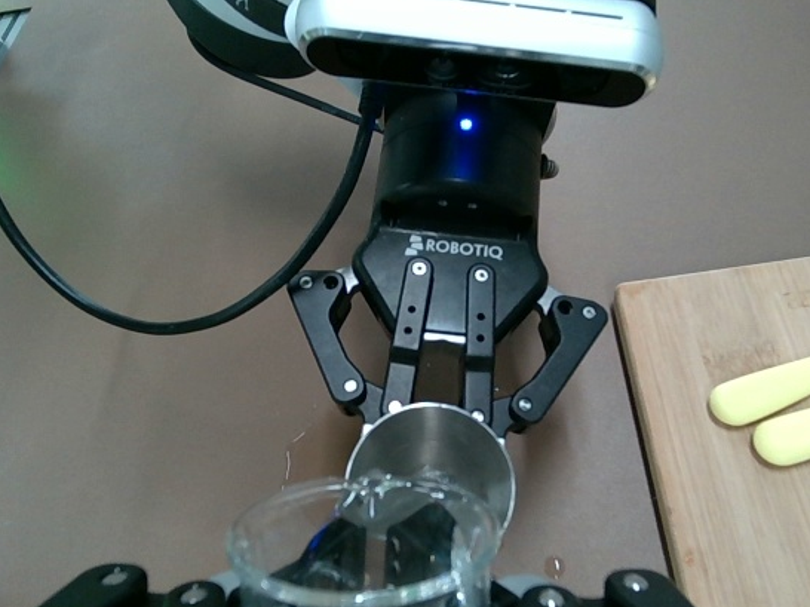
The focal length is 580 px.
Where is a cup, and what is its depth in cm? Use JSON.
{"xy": [362, 570], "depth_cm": 13.2}
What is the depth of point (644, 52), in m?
0.170
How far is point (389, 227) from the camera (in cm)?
23.7
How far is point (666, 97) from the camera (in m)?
0.410
